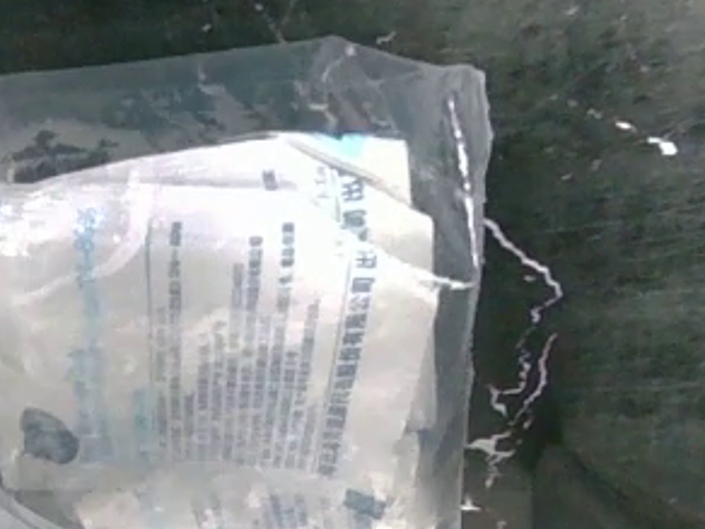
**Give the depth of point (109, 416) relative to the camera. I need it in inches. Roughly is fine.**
5 in

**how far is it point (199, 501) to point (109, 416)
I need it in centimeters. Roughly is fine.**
2 cm

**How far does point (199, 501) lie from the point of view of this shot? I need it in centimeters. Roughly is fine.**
13 cm

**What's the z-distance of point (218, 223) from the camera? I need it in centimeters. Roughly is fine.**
10 cm

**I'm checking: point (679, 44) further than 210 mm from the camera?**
no

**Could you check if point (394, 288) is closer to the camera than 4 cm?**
no

